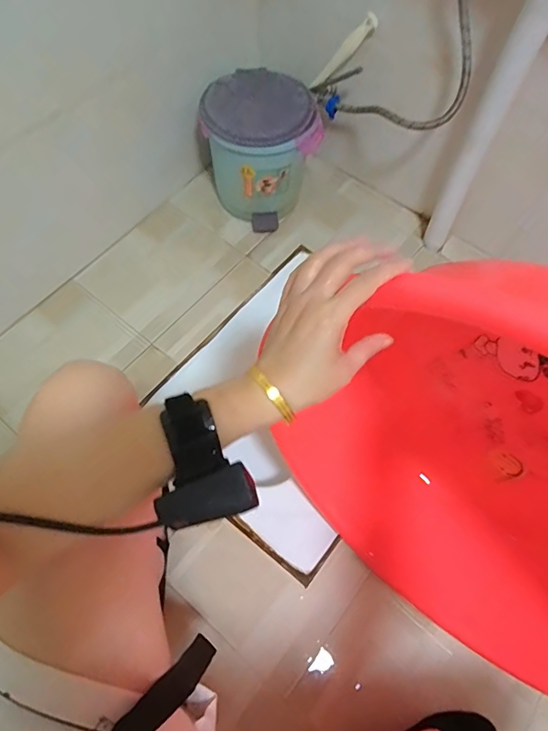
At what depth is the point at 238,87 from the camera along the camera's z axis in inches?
37.52

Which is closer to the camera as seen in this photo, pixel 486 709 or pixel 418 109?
pixel 486 709

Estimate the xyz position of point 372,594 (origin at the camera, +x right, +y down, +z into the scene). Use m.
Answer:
(0.162, 0.378, 0.755)

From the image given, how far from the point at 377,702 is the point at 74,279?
3.231 feet

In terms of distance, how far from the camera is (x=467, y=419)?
665mm

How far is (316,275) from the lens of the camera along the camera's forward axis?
0.366m

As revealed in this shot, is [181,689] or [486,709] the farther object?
[486,709]

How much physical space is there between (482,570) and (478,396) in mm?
257

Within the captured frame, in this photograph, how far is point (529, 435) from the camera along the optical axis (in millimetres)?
602

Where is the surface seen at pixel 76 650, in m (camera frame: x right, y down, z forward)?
(-0.159, 0.229, 0.367)

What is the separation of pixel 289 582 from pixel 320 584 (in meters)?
0.051

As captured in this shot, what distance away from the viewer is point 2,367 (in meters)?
0.934

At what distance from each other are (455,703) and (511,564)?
0.256 m

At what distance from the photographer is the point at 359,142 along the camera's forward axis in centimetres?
111.4

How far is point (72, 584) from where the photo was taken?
36.6 cm

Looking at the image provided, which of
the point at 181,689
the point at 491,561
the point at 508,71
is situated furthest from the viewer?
the point at 508,71

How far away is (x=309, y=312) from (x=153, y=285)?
74.7cm

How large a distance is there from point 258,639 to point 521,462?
48.4 centimetres

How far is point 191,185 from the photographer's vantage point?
1153 mm

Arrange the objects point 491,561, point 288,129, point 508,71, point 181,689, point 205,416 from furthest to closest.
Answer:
point 288,129
point 508,71
point 491,561
point 181,689
point 205,416

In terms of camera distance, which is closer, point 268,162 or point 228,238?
point 268,162

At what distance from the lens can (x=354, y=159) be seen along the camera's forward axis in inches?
45.17

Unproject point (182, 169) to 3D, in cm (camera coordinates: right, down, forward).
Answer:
(-22.9, -49.4, 115.3)
